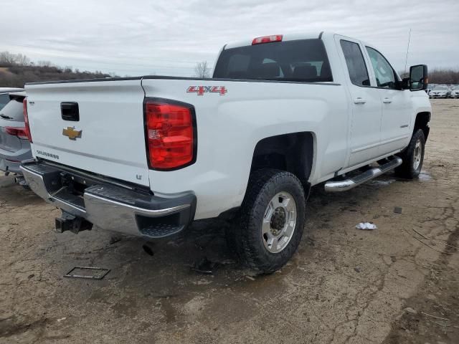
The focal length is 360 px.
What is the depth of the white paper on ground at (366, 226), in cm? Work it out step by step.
Opposite edges: (355, 226), (376, 226)
Actual size ~ 23.9 cm
Size in pixels = 376 - 355 = 21 px
Depth = focal length * actual size / size in pixels = 360 * 23.9 / 21 = 409.7 cm
